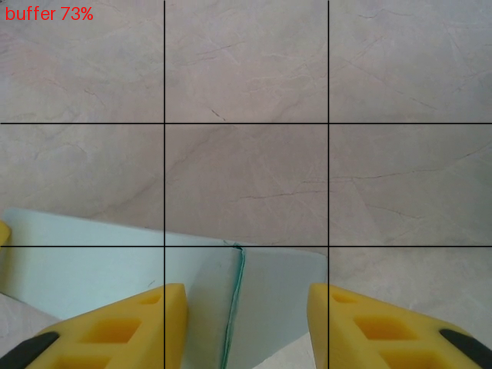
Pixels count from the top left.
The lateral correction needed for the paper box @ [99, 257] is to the left.
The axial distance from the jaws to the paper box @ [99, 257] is 3 cm.
